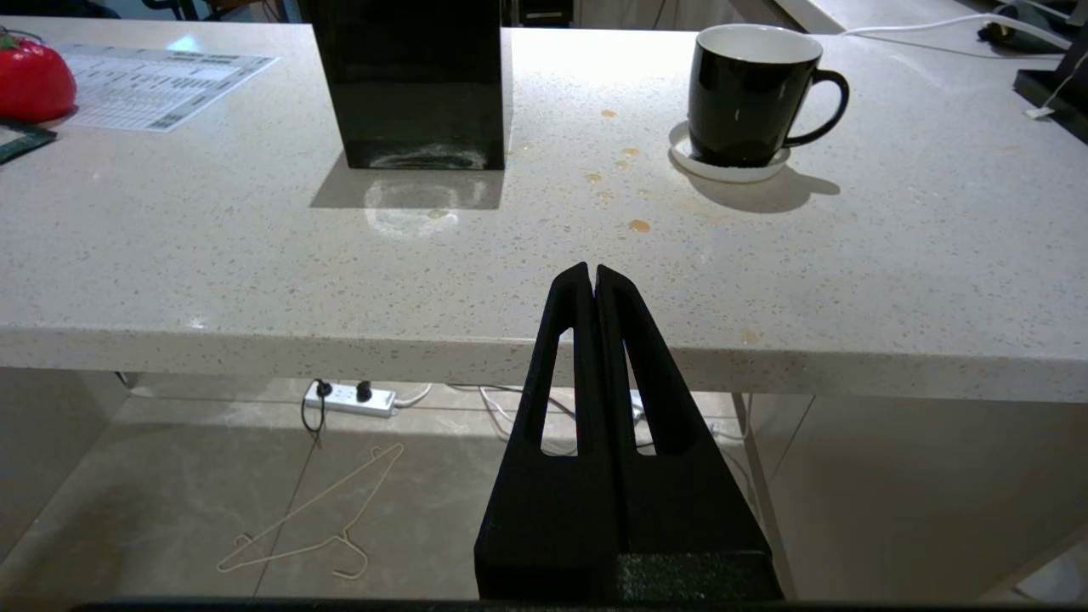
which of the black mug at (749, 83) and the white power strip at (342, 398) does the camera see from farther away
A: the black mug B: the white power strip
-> B: the white power strip
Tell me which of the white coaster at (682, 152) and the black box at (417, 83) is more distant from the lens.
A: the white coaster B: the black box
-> A: the white coaster
